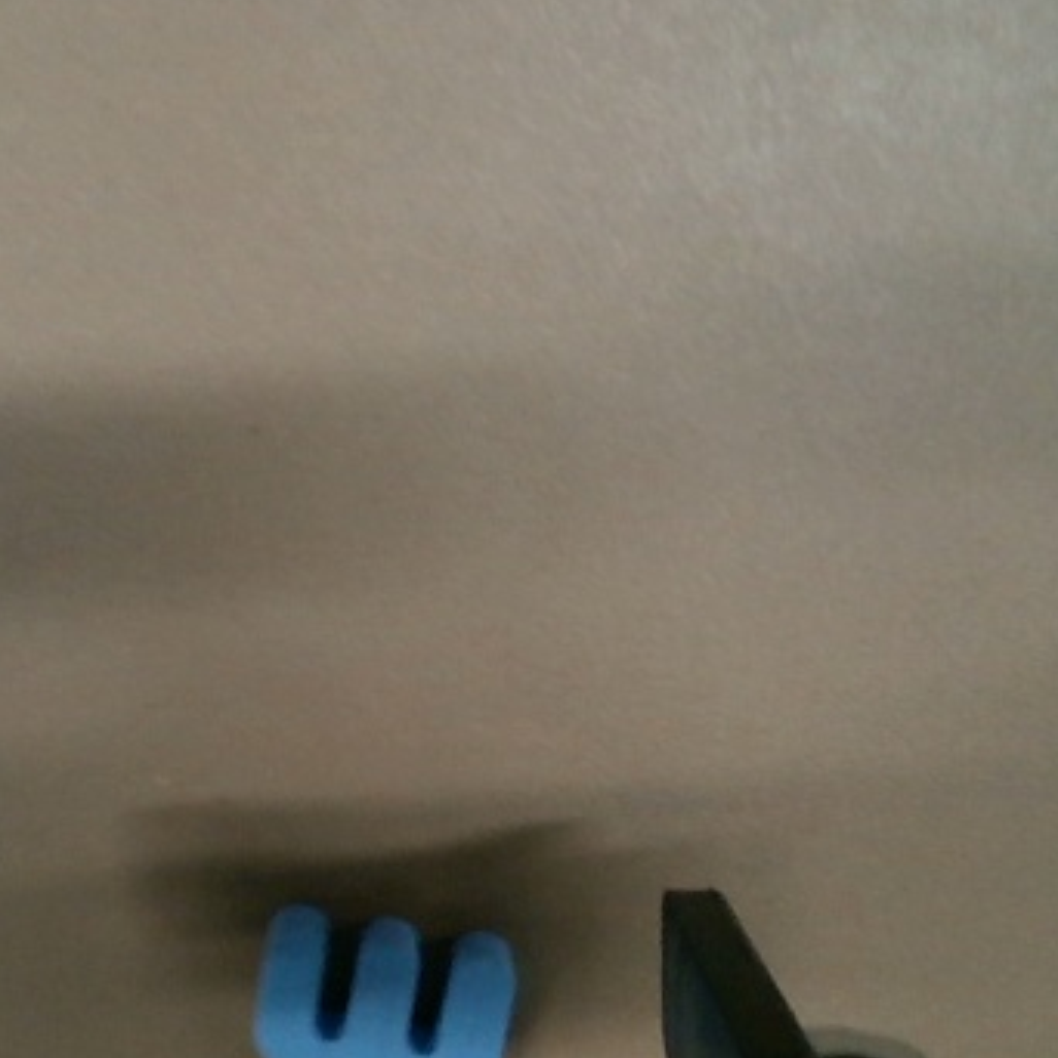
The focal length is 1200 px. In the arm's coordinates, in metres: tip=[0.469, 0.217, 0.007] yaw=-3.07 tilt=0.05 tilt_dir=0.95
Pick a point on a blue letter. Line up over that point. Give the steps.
Blue letter: pixel (388, 1003)
Where the gripper would land: (318, 867)
Gap right in the picture ≈ 0.010 m
Gap up in the picture ≈ -0.016 m
Picture right, in the arm's axes = (cos(yaw), sin(yaw)) = (cos(-3.07), sin(-3.07)) = (-0.997, -0.072)
Picture up, in the arm's axes = (-sin(yaw), cos(yaw)) = (0.072, -0.997)
Move = gap right · picture right + gap up · picture up = 0.010 · (-0.997, -0.072) + (-0.016) · (0.072, -0.997) = (-0.011, 0.015) m
Goal = tip + move = (0.469, 0.217) + (-0.011, 0.015) = (0.458, 0.232) m
Distance to move = √((-0.011)² + 0.015²) = 0.019 m
Lined up to begin with (within 0.02 m)? 0.019 < 0.02, so yes
